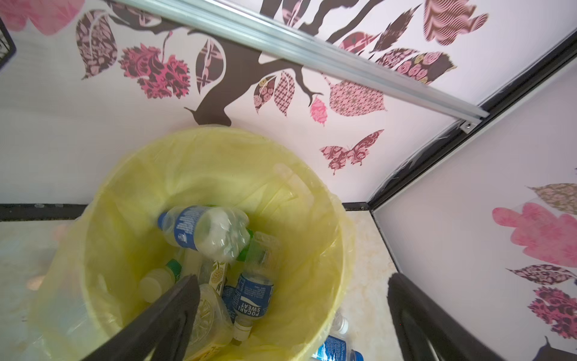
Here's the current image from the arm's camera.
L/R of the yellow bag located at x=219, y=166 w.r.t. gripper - left
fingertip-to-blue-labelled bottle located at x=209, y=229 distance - 0.19m
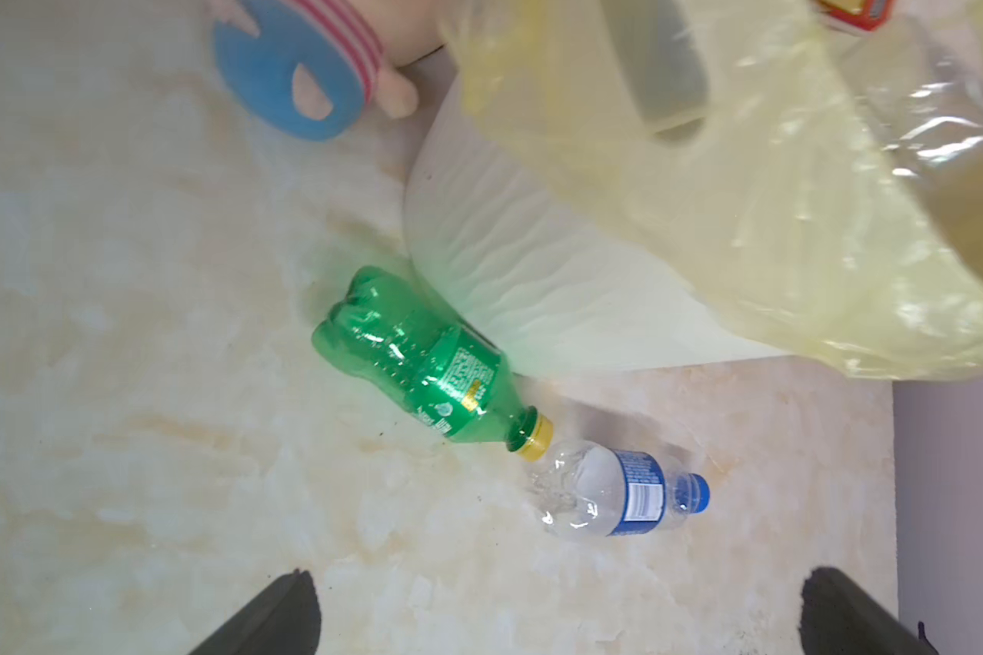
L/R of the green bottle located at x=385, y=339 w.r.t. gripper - left
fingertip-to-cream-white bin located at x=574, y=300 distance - 0.16m
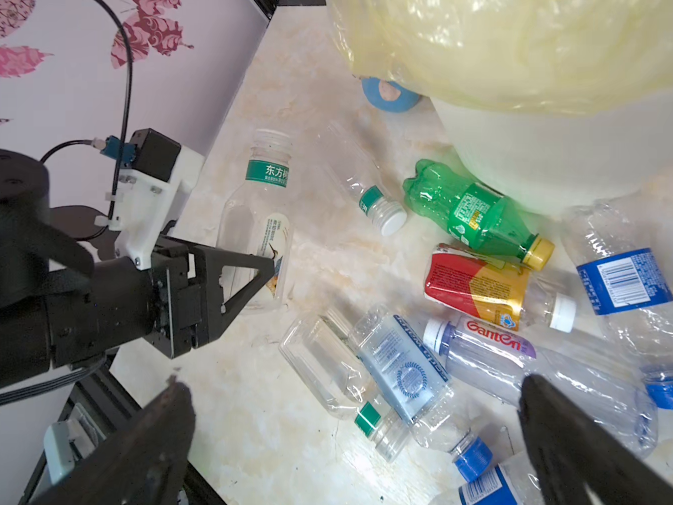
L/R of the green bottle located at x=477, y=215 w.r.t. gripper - right
